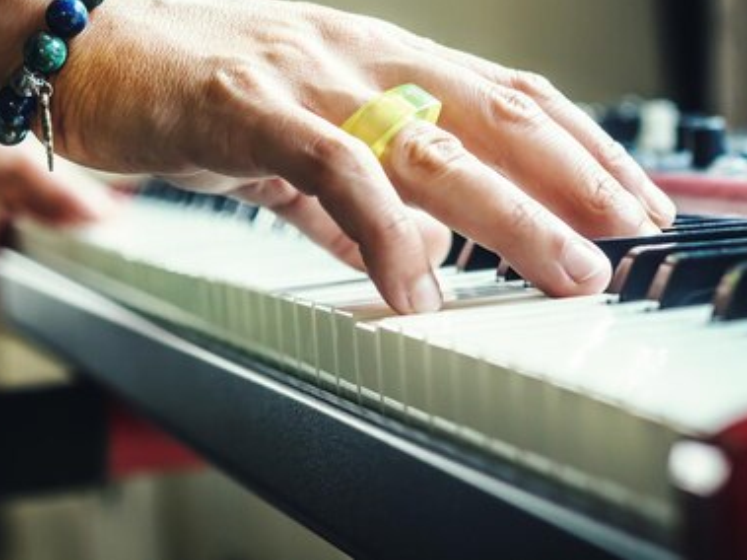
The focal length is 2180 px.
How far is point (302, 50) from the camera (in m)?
0.548
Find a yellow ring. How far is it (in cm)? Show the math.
Location: (391, 115)
Edges: (351, 135), (434, 97)
Span in pixels = sqrt((434 - 351)^2 + (135 - 97)^2) = 91 px
Real span ≈ 2.2 cm
Distance from the camera = focal length * real span / span in pixels = 2180 * 2.2 / 91 = 52.7 cm
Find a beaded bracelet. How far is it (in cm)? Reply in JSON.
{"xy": [56, 40], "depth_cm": 55.1}
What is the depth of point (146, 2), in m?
0.562
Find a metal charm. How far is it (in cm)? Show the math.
Location: (48, 123)
Edges: (44, 81), (50, 170)
Span in pixels = sqrt((50 - 44)^2 + (170 - 81)^2) = 89 px
Real span ≈ 2.3 cm
Distance from the camera = focal length * real span / span in pixels = 2180 * 2.3 / 89 = 56.3 cm
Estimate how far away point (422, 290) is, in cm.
48.7
